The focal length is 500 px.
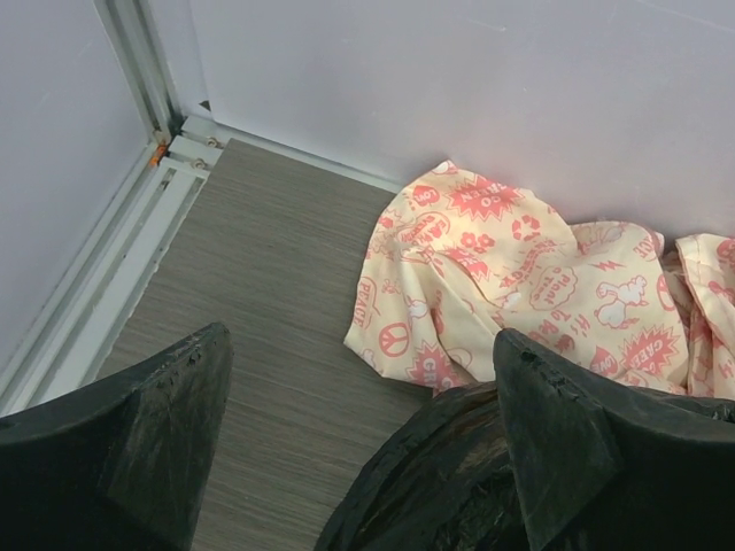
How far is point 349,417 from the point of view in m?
0.403

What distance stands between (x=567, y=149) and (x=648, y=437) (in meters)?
0.395

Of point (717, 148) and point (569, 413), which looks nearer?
point (569, 413)

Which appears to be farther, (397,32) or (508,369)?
(397,32)

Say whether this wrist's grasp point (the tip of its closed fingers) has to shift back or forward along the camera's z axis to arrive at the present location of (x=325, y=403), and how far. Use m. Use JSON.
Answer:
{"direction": "forward", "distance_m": 0.255}

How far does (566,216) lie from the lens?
19.17 inches

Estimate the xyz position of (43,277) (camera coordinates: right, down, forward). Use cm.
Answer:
(-29.1, 0.2, 44.3)

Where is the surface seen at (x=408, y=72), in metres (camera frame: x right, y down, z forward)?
(0.033, -0.162, 0.397)

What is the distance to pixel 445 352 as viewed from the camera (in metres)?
0.402

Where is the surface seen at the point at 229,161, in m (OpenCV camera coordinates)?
(-0.136, -0.113, 0.490)

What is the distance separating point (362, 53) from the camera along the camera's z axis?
0.395 meters

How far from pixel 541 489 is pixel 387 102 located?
1.244ft

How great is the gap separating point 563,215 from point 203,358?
43.9cm

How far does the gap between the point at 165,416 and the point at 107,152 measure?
1.470 feet

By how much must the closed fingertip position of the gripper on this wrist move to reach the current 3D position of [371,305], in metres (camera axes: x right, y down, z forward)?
(0.005, 0.008, 0.284)

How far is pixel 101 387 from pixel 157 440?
1.5cm

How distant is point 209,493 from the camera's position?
0.368 metres

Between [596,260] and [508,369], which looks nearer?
[508,369]

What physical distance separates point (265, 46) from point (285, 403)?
298 mm

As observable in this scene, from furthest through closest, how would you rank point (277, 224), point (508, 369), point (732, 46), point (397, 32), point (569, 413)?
point (277, 224)
point (397, 32)
point (732, 46)
point (508, 369)
point (569, 413)

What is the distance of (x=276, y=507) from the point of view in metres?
0.369

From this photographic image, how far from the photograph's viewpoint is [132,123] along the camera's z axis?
0.494 meters

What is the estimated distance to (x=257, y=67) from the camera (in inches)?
17.27

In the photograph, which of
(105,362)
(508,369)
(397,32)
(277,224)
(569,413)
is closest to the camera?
(569,413)

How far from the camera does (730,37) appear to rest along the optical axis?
0.990 feet

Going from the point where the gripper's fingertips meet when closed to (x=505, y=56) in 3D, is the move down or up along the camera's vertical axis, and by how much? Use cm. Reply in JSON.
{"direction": "up", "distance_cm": 17.7}

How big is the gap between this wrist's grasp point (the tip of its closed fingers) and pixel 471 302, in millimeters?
258
